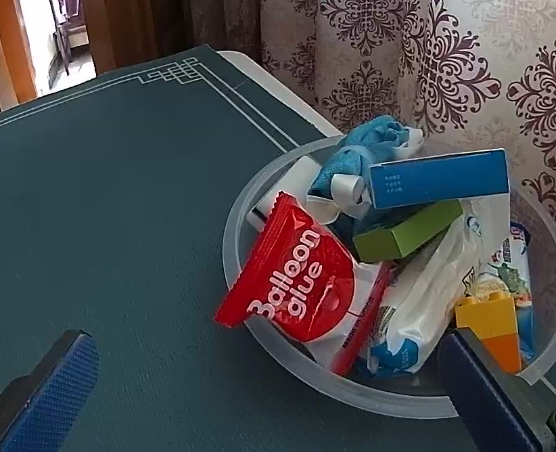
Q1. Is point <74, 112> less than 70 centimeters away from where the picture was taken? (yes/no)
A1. yes

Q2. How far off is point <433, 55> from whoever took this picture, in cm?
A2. The depth is 34.3 centimeters.

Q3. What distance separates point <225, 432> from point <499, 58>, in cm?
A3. About 35.1 centimeters apart.

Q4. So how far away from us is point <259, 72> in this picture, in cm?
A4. Estimated at 48.7 centimeters.

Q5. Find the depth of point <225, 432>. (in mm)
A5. Estimated at 192 millimeters.

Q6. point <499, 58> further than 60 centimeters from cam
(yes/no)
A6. no

